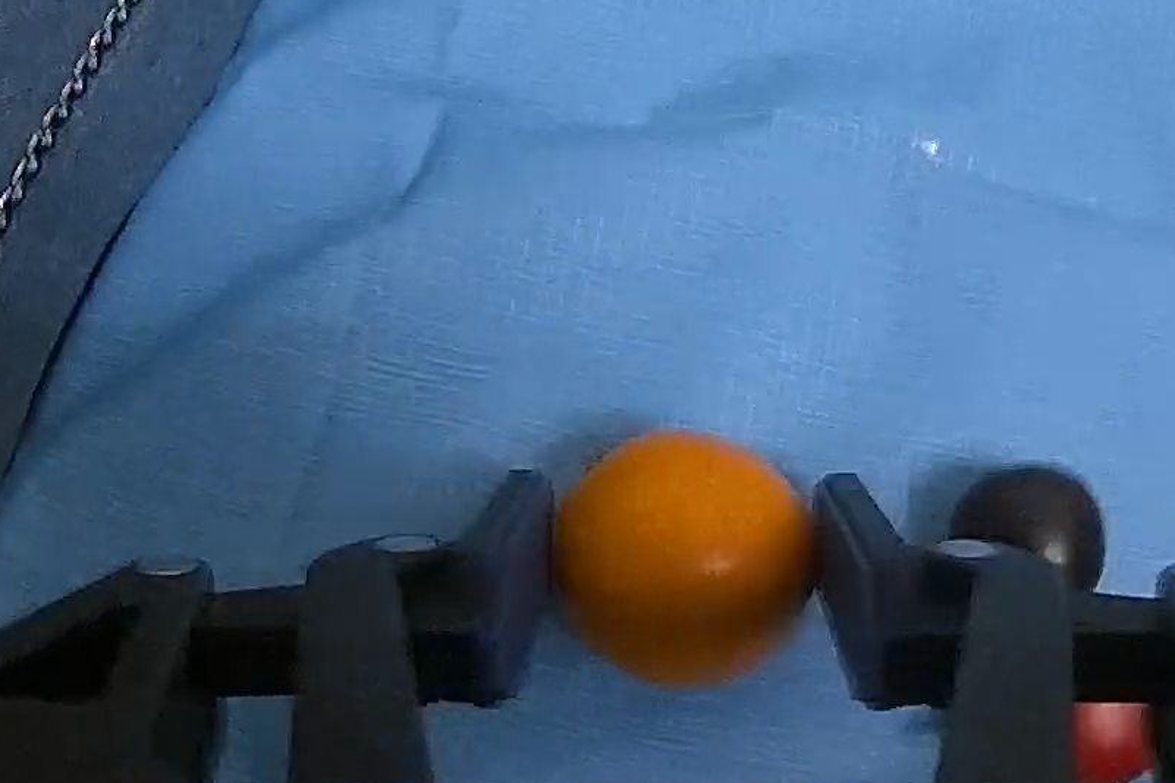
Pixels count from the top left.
(1) If I poke the left side of the orange @ [684, 541], as seen in the image, does it move closer to the red fruit @ [1115, 747]?
A: no
B: yes
Solution: B
(2) A sideways reach starts at the orange @ [684, 541] and ends at the red fruit @ [1115, 747]. Which image direction is that, left or right?
A: left
B: right
Solution: B
